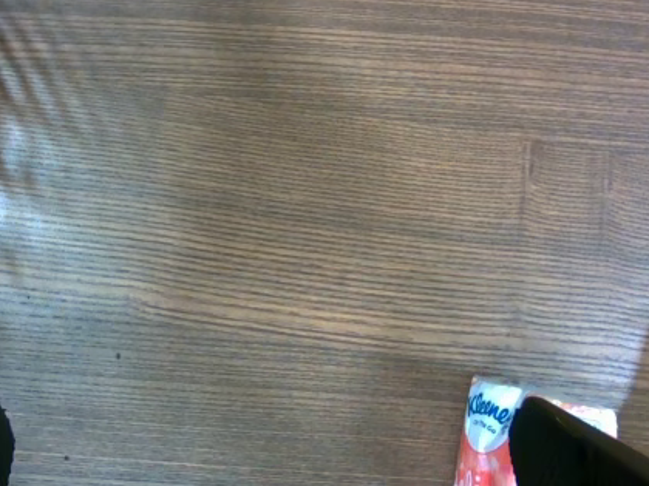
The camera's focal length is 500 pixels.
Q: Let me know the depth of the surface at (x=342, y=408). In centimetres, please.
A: 20.7 centimetres
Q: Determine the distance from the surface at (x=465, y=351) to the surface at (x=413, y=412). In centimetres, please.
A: 3.4 centimetres
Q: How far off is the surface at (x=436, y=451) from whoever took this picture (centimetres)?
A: 21.0 centimetres
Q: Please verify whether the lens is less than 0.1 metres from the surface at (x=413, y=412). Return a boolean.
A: false
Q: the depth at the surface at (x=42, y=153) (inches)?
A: 8.1 inches
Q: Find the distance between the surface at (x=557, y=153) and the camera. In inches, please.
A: 9.4 inches
